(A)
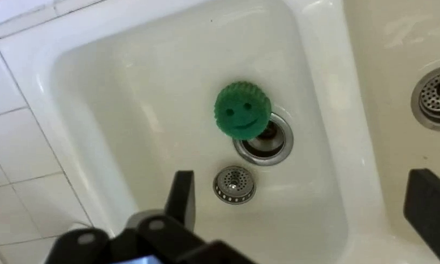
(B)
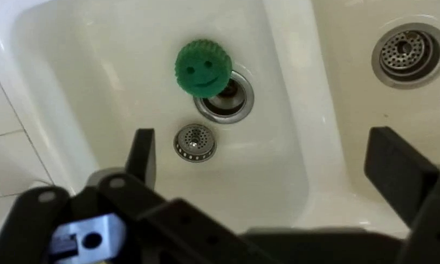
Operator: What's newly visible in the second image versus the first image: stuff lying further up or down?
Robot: Down
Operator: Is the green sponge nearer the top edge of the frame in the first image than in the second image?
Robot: No
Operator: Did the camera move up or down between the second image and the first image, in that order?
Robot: Up
